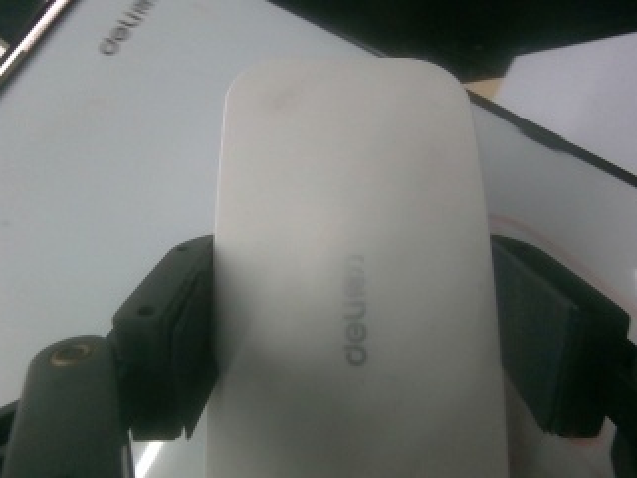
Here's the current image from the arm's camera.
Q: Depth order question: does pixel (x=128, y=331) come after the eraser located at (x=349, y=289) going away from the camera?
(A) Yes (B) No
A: B
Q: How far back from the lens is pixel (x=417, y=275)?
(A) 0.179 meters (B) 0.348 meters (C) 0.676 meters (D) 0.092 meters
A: D
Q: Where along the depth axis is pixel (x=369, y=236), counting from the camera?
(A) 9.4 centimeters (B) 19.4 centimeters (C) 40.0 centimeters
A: A
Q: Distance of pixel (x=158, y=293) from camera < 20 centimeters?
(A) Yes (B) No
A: A
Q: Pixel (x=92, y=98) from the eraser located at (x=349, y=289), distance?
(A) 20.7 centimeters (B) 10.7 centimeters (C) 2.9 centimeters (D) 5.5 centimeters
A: B
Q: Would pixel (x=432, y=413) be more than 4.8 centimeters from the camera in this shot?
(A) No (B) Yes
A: B
